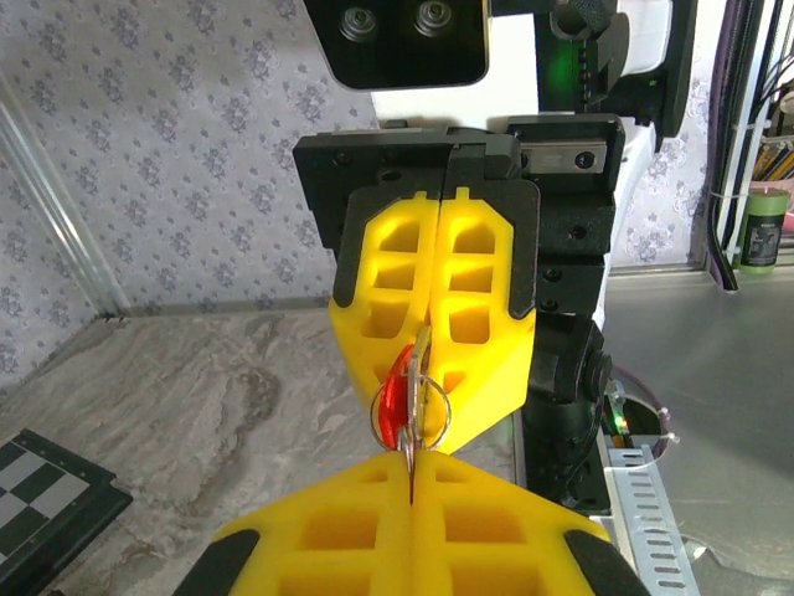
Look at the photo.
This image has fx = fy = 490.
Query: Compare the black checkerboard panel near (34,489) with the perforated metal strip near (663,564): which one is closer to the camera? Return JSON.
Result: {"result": "perforated metal strip"}
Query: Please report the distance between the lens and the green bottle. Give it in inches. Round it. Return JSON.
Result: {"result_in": 25}
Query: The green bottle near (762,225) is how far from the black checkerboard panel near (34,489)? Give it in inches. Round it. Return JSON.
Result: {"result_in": 36}
